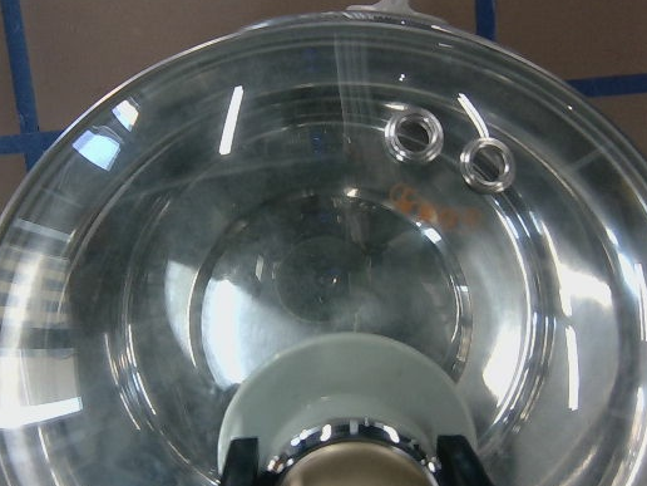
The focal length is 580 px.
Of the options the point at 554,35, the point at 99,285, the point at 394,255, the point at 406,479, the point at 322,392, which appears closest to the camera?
the point at 406,479

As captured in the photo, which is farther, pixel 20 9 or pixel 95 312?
pixel 20 9

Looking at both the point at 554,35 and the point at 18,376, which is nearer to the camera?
the point at 18,376

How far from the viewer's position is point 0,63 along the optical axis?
11.58 inches

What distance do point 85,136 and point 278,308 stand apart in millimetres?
129

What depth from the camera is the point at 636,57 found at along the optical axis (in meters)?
0.300

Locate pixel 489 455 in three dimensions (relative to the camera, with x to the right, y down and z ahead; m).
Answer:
(0.075, 0.096, 0.264)

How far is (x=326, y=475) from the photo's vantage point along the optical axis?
13.2 cm

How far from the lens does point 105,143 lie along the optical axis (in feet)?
0.603

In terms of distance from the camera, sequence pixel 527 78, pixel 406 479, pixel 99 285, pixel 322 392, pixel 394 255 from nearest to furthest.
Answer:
1. pixel 406 479
2. pixel 322 392
3. pixel 527 78
4. pixel 99 285
5. pixel 394 255

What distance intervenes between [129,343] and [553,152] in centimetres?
18.5

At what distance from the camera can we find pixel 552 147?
0.191 m

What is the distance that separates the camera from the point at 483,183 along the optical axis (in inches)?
8.88

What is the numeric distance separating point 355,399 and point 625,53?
0.815 ft

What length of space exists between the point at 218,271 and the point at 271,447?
0.134 m

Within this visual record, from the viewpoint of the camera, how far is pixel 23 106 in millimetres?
298

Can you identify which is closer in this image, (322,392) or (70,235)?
(322,392)

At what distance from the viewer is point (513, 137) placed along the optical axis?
0.196m

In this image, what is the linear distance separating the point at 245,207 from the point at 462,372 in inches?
5.07

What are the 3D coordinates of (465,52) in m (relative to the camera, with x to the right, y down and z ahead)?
(0.044, -0.059, 0.181)

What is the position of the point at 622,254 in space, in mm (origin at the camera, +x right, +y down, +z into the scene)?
(99, 4, 194)

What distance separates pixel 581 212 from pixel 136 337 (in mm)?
185

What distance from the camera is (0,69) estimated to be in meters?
0.295
